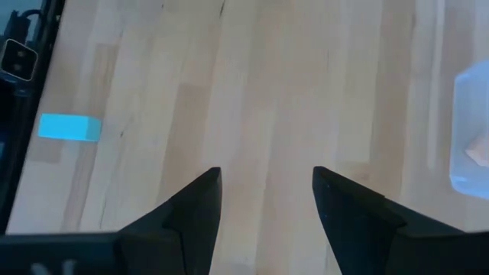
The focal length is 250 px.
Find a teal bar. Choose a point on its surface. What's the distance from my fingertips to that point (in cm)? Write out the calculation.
Where the fingertips would meet: pixel (268, 180), depth ≈ 10.9 cm
Teal bar: pixel (69, 127), depth ≈ 31.5 cm
Ahead = object depth - fingertip depth = 31.5 - 10.9 = 20.6 cm
Right of the fingertips ≈ -23.6 cm
Down from the fingertips ≈ -3.2 cm
Total distance = √(ahead² + right² + down²) = √(20.6² + (-23.6)² + (-3.2)²) = 31.5 cm
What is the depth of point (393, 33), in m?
0.368
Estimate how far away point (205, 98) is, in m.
0.352
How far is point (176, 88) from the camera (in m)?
0.353
